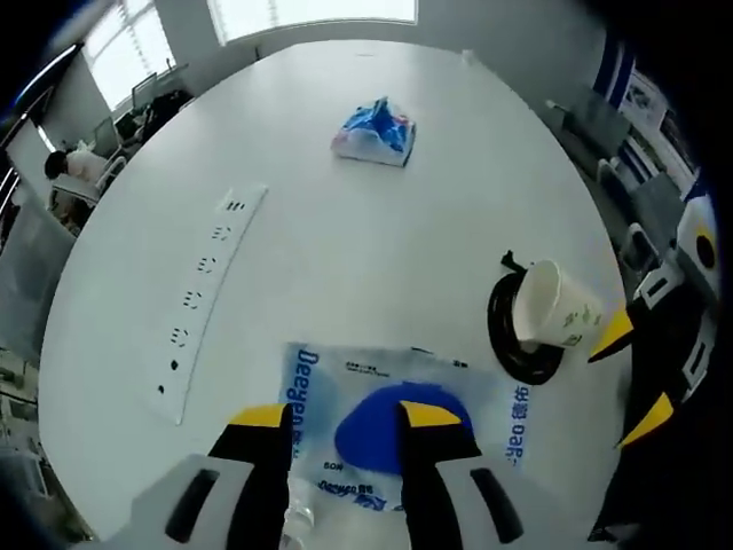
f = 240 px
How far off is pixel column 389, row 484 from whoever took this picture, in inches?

5.9

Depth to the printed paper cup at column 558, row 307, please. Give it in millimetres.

136

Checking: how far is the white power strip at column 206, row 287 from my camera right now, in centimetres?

23.9

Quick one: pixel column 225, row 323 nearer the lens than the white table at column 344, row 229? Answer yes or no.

Yes

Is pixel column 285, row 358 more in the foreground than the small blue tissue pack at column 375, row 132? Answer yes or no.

Yes

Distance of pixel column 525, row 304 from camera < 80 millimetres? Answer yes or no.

No

